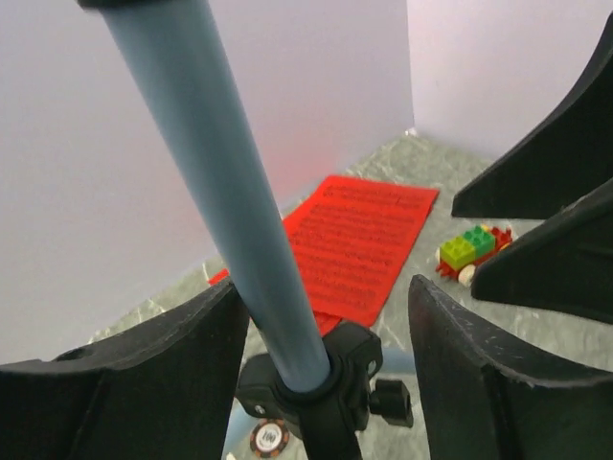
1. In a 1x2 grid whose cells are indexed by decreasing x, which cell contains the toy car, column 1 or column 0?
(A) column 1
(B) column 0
B
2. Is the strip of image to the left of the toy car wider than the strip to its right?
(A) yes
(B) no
A
